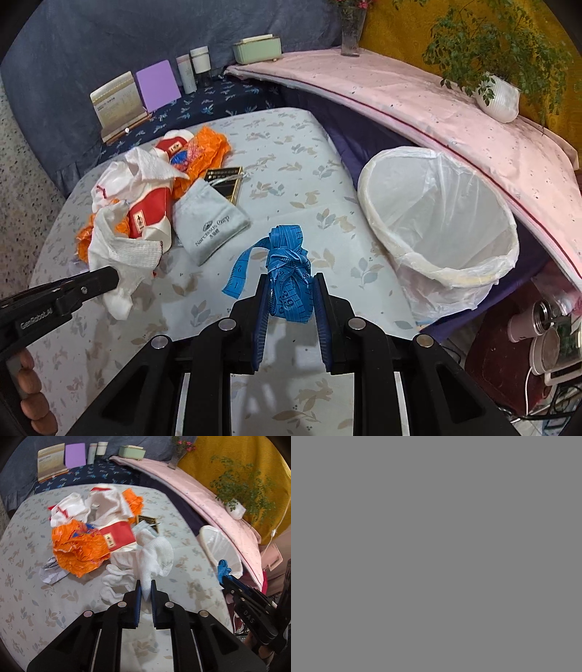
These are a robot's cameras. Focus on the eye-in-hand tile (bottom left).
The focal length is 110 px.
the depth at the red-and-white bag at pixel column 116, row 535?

It's 7.8 in away.

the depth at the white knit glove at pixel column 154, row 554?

It's 5.0 in away.

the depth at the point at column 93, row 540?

It's 6.3 in away.

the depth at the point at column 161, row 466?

It's 29.9 in away.

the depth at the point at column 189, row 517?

It's 25.6 in away.

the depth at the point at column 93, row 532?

It's 6.7 in away.

